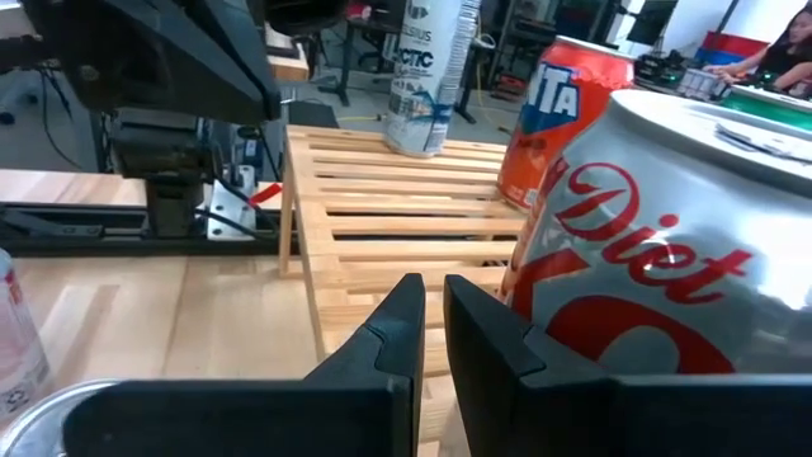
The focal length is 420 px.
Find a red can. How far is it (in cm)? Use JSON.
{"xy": [581, 70], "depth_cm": 26.4}
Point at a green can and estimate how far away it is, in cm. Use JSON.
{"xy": [763, 103], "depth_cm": 18.1}
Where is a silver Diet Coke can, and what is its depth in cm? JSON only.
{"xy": [661, 279], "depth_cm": 7.0}
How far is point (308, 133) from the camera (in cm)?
37.5
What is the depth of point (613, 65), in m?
0.265
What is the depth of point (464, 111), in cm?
440.9
